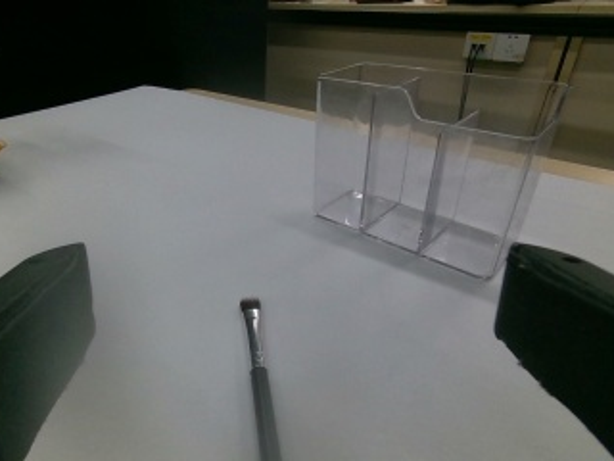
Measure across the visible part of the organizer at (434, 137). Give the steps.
Actual size ~ 11.6 cm
Opposite edges: (424, 256), (443, 72)
Apparent size = sqrt((443 - 424)**2 + (256 - 72)**2) = 185 px
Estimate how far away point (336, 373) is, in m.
0.186
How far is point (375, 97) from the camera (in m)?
0.238
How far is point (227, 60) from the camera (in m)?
1.306
